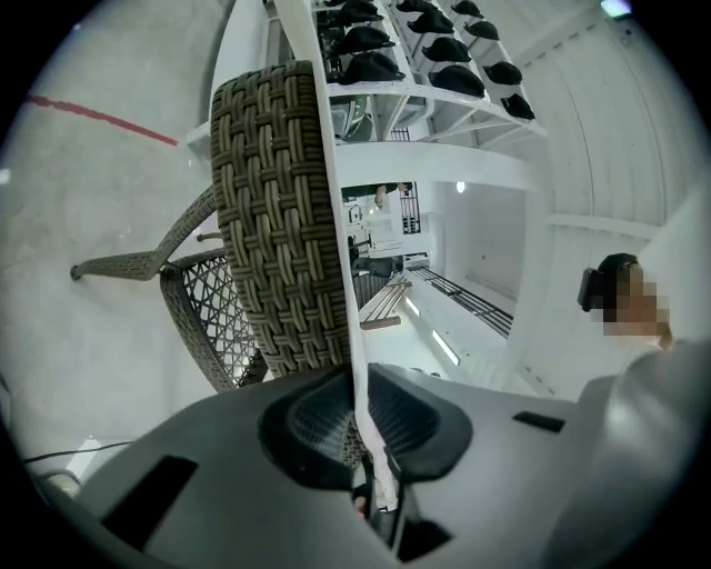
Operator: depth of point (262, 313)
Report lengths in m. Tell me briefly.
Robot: The camera sees point (262, 313) at a depth of 0.103m.
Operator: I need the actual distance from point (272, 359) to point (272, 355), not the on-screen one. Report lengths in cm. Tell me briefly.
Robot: Point (272, 359) and point (272, 355) are 0.4cm apart.
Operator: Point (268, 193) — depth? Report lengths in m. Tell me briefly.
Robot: The distance between the lens and point (268, 193) is 0.089m.
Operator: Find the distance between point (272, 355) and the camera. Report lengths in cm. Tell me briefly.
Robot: The distance from the camera to point (272, 355) is 10.9cm.
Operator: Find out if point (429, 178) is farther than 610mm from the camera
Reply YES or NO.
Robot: YES
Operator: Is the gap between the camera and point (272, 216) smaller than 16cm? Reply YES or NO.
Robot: YES
